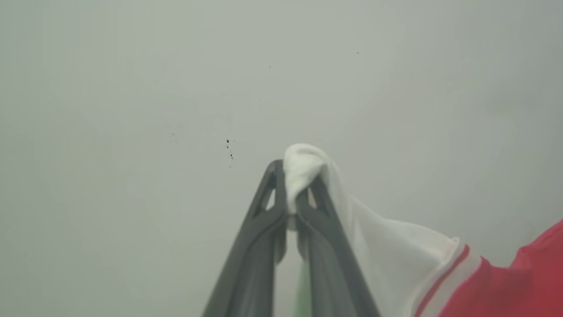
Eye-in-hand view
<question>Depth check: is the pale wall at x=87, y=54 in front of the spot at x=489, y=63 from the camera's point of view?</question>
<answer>Yes</answer>
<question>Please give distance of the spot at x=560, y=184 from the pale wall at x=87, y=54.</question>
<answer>I get 1040 mm.</answer>
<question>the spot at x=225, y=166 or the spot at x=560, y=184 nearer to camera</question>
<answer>I'd say the spot at x=225, y=166.</answer>
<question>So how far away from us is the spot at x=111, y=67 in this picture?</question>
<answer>It's 530 mm away.</answer>
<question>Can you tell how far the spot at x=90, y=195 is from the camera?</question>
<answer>About 517 mm.</answer>
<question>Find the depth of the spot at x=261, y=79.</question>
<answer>Maybe 580 mm.</answer>
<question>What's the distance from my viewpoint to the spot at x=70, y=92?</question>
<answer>Around 518 mm.</answer>
